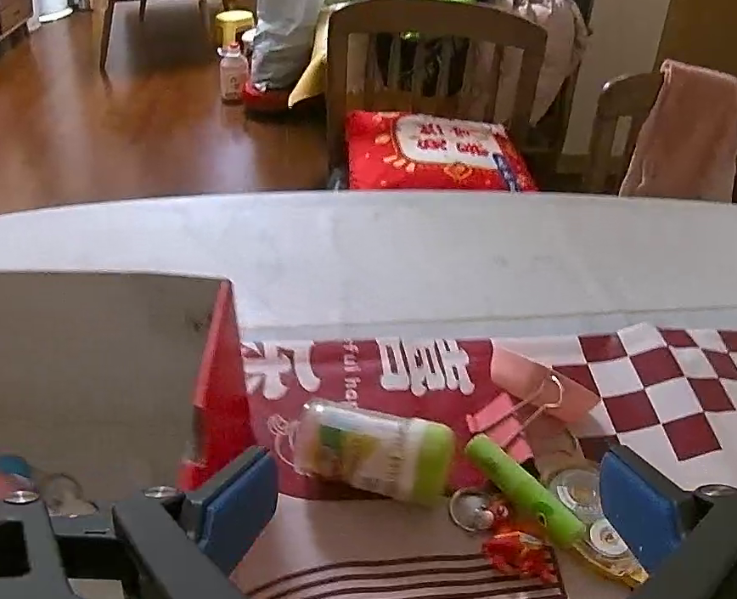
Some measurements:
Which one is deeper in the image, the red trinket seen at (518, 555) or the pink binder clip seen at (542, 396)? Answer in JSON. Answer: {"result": "pink binder clip"}
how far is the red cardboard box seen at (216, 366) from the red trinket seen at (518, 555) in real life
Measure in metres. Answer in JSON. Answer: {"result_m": 0.180}
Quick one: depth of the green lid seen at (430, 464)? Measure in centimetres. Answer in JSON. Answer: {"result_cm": 32.0}
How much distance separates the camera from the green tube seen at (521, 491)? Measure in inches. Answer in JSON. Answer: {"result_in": 12.7}
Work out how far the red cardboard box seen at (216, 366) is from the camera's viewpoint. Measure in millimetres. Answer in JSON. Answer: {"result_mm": 286}
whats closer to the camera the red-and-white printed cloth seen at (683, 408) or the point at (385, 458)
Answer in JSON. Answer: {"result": "point at (385, 458)"}
